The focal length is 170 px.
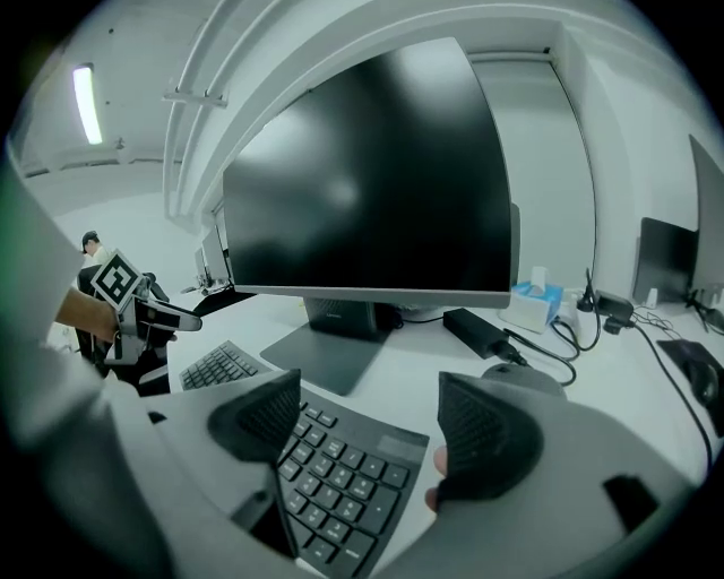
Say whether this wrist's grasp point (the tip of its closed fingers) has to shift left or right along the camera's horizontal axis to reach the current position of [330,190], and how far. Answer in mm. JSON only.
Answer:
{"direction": "left", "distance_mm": 34}

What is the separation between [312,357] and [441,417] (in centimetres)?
24.2

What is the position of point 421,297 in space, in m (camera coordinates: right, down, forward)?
(0.058, 0.010, 0.170)

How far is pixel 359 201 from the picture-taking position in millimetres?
176

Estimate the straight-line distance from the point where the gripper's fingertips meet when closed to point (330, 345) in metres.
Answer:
0.213

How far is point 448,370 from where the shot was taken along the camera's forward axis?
21.9 centimetres

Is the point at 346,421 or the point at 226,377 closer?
the point at 346,421

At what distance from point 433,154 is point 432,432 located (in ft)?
0.894

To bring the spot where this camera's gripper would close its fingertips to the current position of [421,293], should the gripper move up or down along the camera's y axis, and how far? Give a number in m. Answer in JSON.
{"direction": "up", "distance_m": 0.048}

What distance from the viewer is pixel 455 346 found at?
267 millimetres

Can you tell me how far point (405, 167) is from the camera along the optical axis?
0.472ft

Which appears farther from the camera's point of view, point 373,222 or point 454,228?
point 373,222

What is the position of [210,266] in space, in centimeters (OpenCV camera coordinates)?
(-140.2, -20.1, 124.6)

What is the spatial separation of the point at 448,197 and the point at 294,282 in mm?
236

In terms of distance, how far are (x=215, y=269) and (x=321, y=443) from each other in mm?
1638

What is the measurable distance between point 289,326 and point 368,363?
0.885 ft

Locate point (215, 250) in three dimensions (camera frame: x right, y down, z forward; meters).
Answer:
(-1.132, -0.287, 1.041)

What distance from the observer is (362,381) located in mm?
223

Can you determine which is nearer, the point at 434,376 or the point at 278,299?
the point at 434,376

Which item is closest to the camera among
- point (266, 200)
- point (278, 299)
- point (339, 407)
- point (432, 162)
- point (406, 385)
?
point (432, 162)

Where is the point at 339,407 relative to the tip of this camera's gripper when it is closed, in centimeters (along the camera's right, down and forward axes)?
(-2.0, 7.5, 5.5)

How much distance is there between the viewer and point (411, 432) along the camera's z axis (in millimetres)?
125

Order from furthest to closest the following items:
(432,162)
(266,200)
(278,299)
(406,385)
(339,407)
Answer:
(278,299), (266,200), (406,385), (339,407), (432,162)

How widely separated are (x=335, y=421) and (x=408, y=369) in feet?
0.434

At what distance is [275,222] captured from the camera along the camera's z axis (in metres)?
0.249

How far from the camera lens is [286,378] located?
0.245ft

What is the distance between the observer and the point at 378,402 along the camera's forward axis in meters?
0.187
